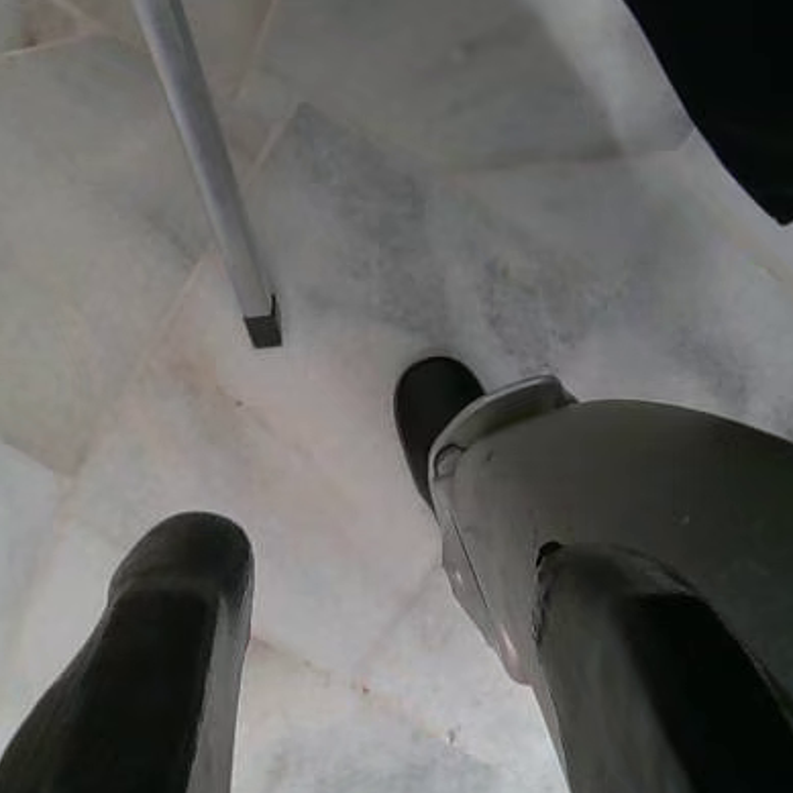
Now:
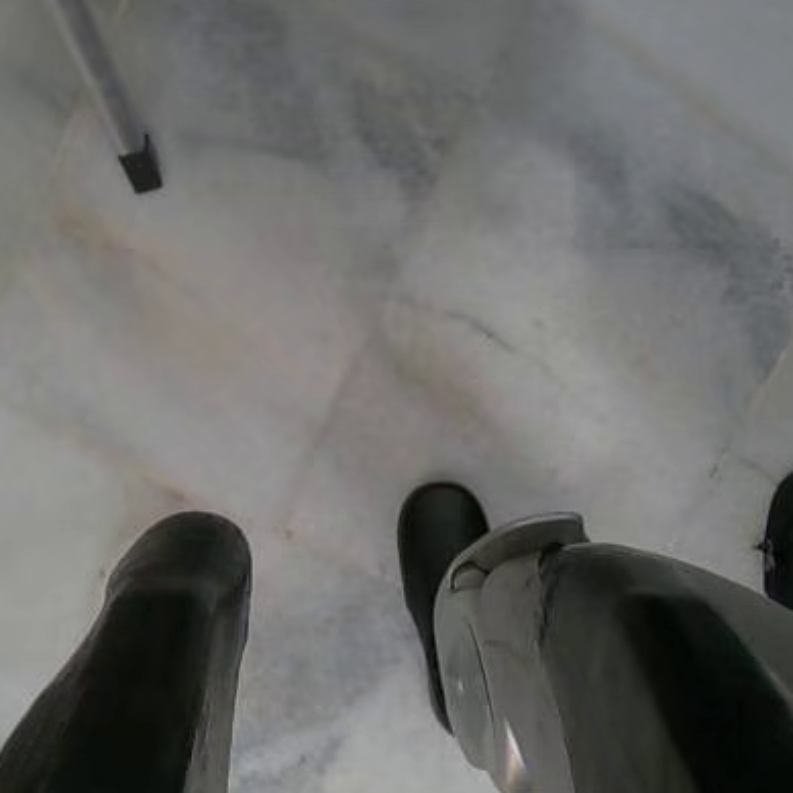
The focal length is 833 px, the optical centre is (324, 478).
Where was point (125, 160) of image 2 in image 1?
[249, 318]
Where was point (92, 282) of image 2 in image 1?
[201, 428]
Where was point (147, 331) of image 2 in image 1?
[250, 483]
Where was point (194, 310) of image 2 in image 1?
[299, 469]
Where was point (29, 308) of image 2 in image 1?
[135, 446]
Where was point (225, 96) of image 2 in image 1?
[355, 263]
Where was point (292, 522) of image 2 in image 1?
[370, 682]
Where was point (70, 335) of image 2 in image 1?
[172, 476]
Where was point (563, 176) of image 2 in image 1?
[683, 385]
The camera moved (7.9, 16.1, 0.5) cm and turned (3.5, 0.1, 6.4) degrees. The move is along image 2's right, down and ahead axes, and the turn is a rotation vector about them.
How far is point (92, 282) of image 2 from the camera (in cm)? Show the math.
Match in image 1: (201, 428)
Lens distortion: small
Corrected for the turn = (201, 428) rotated by (-3.5, -0.1, -6.4) degrees = (198, 493)
Shift in y = 493 - 282 = 211 px
Pixels from centre = 493 - 478 = 15 px
Depth = (focal length * move down - pixels from centre * move ahead) / shift = (833 * 16.1 - 15 * 0.5) / 211 = (13411.3 - 7.5) / 211 = 13403.8 / 211 = 63.5 cm
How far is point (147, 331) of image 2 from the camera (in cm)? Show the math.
Match in image 1: (250, 483)
Lens distortion: small
Corrected for the turn = (250, 483) rotated by (-3.5, -0.1, -6.4) degrees = (252, 542)
Shift in y = 542 - 331 = 211 px
Pixels from centre = 542 - 478 = 64 px
Depth = (focal length * move down - pixels from centre * move ahead) / shift = (833 * 16.1 - 64 * 0.5) / 211 = (13411.3 - 32) / 211 = 13379.3 / 211 = 63.4 cm
